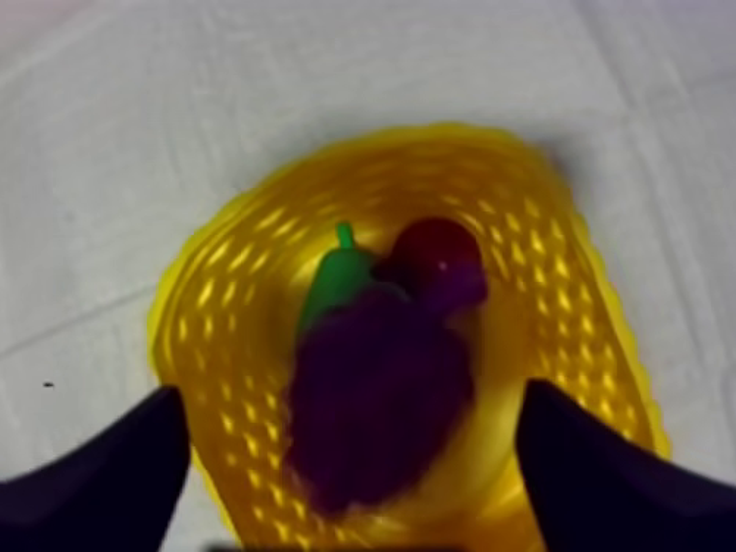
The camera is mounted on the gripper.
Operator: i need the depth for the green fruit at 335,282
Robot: 10.8 inches
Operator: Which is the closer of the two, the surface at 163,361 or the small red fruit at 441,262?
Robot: the surface at 163,361
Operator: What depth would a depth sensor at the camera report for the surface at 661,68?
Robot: 12.1 inches
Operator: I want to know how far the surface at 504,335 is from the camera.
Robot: 11.7 inches
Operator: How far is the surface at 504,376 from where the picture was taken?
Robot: 11.6 inches
